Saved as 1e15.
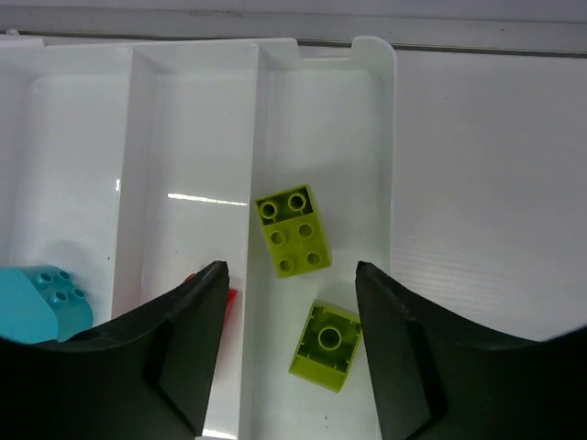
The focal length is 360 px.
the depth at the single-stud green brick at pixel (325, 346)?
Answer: That's 8.0 inches.
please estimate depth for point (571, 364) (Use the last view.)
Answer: Looks like 1.4 inches.
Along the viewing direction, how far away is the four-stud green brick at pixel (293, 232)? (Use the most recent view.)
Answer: Depth: 8.2 inches.
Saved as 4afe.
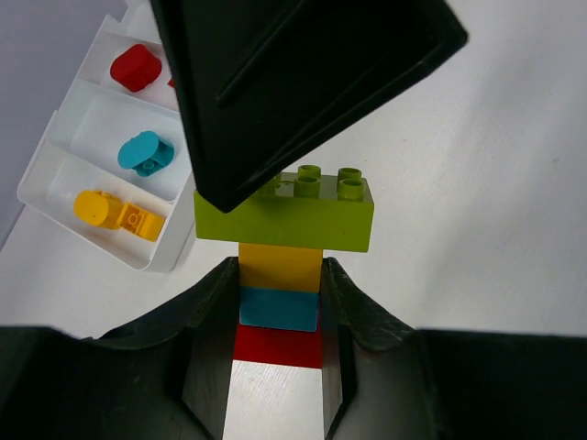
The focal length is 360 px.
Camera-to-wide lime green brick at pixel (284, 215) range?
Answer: Its depth is about 4.9 inches.
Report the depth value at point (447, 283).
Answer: I'd estimate 12.6 inches.
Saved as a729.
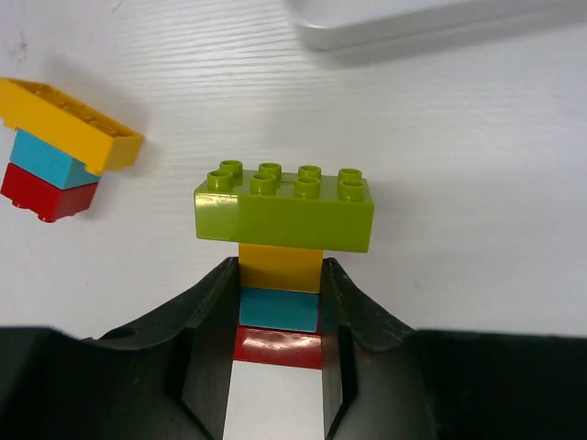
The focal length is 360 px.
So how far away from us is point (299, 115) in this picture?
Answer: Somewhere near 7.4 inches.
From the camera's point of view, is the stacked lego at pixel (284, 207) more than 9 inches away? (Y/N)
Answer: N
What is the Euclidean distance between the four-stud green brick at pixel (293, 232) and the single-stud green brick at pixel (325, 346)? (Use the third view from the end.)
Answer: Roughly 2.6 inches in a straight line.
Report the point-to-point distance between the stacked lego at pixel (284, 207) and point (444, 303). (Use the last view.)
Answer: Around 5.3 inches, point to point.
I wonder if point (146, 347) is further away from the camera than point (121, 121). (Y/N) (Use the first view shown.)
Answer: N
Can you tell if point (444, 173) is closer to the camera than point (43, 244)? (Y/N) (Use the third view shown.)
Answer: Y
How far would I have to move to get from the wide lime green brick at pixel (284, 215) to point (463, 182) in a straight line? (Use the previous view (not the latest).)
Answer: I get 10.5 inches.
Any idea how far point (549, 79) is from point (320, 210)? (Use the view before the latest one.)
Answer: Looks like 12.9 inches.
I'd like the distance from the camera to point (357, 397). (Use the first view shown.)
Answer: Close to 8.6 inches.
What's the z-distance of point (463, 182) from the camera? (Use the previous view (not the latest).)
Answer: Roughly 13.1 inches from the viewpoint.
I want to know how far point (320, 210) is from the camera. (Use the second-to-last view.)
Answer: Close to 4.8 inches.
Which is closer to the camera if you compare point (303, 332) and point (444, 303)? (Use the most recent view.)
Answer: It's point (303, 332).
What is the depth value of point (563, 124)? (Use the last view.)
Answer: That's 6.9 inches.
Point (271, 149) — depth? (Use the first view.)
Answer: It's 9.3 inches away.
